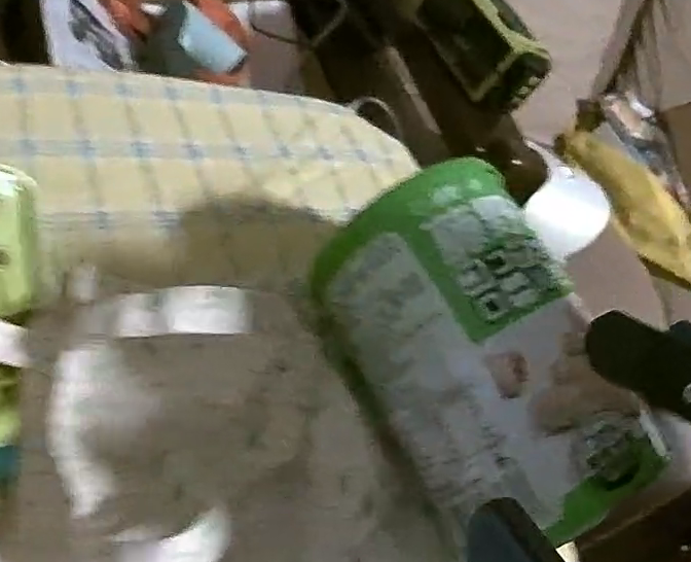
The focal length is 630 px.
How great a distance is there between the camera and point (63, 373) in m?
0.189

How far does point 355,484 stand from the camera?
238 millimetres

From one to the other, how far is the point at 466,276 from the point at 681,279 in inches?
40.43

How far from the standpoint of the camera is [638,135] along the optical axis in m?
1.056

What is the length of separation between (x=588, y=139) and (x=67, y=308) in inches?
41.17

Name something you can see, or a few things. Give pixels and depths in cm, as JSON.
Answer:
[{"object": "crumpled cloth", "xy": [212, 460], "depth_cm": 22.5}]

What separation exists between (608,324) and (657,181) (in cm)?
102.1

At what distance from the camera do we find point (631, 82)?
4.140 ft

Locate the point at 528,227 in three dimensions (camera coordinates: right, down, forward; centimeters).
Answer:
(7.5, -2.2, 25.0)

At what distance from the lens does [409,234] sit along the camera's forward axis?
0.234m

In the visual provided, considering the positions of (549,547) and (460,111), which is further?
(460,111)

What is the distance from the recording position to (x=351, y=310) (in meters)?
0.247

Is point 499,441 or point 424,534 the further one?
point 424,534

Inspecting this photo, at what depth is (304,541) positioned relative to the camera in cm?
22.3

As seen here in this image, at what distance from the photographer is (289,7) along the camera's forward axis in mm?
784

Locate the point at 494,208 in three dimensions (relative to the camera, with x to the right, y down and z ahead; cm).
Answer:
(5.9, -2.8, 24.3)

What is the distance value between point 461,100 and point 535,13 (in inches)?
18.33

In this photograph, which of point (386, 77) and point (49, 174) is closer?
point (49, 174)
